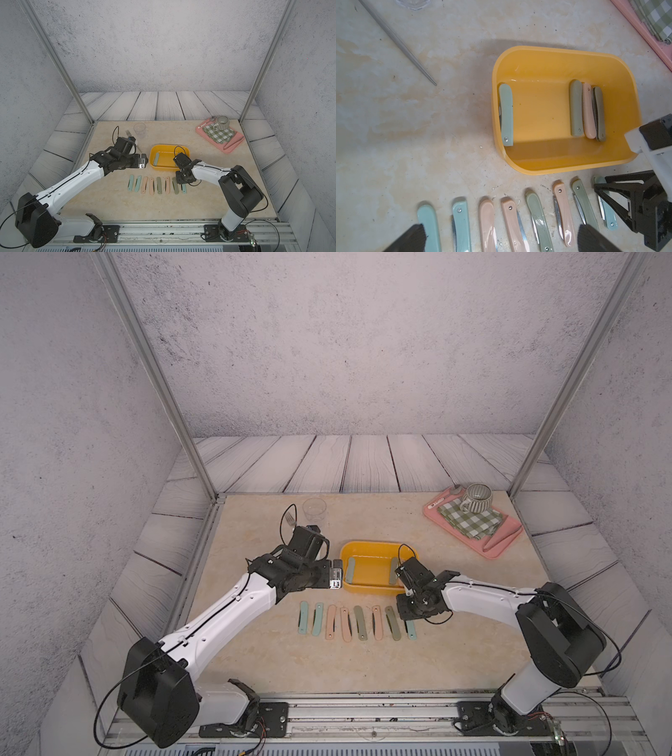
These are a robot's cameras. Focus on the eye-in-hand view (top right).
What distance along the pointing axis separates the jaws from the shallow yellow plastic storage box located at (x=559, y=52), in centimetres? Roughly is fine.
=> 19 cm or so.
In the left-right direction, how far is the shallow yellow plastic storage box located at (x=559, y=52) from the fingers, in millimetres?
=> 94 mm to the right, roughly.
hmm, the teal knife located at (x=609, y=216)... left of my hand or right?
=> Easy: right.
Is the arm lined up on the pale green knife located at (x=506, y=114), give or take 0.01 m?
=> Nope
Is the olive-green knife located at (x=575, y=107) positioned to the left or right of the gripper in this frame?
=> Easy: right.
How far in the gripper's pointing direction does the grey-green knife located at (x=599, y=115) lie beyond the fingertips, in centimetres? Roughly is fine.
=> 22 cm in the pointing direction.
